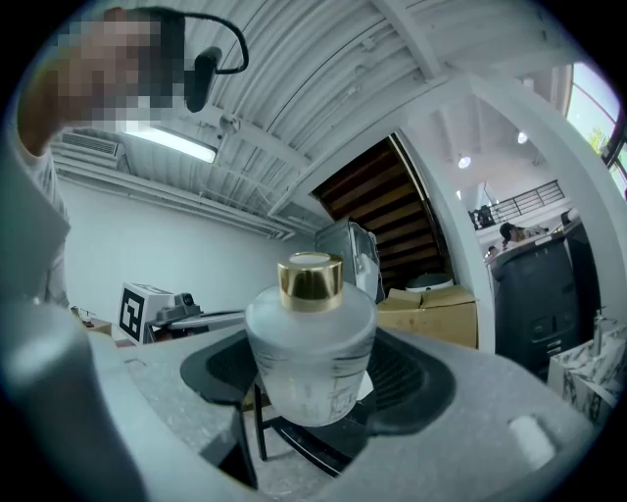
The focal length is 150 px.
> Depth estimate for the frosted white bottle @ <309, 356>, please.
4.6 centimetres.
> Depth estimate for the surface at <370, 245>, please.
159.3 centimetres.
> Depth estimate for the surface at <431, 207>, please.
202.8 centimetres.
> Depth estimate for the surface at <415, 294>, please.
103.1 centimetres.
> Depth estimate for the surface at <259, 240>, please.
282.8 centimetres.
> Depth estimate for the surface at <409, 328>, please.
59.4 centimetres.
